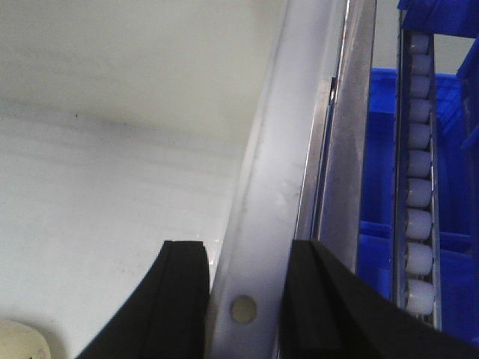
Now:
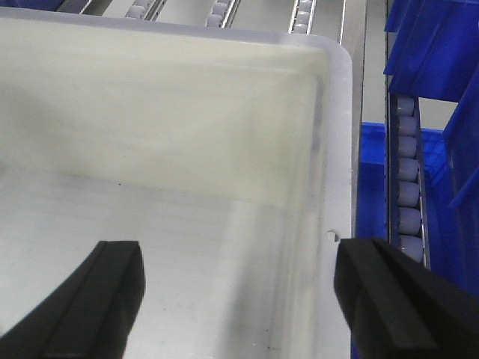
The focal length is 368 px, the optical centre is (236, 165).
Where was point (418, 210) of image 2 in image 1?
[428, 152]
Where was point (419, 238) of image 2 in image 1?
[428, 181]
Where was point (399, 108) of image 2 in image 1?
[412, 46]
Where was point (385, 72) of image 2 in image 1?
[399, 7]
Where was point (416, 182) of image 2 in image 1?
[427, 124]
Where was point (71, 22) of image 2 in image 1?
out of view
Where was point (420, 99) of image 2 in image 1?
[435, 36]
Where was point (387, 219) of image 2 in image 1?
[395, 162]
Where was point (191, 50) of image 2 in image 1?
out of view
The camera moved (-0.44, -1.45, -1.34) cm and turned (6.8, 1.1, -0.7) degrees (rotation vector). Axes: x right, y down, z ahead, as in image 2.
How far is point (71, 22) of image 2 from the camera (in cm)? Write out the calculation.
Match in image 1: out of view, so can't triangulate
Depth ≈ 28.1 cm
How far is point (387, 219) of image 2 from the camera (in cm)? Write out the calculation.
Match in image 1: (395, 162)
Lens distortion: small
Corrected for the turn = (395, 162) rotated by (-6.8, -1.1, 0.7) degrees = (387, 208)
Disparity in y = 208 − 219 = -11 px
Pixels from centre = 208 − 165 = 43 px
Depth = (focal length × move down − pixels from centre × move ahead) ÷ disparity = (368 × (-1.45) − 43 × (-1.34)) ÷ (-11) = (-533.6 − (-57.62)) ÷ (-11) = -475.98 ÷ (-11) = 43.3 cm
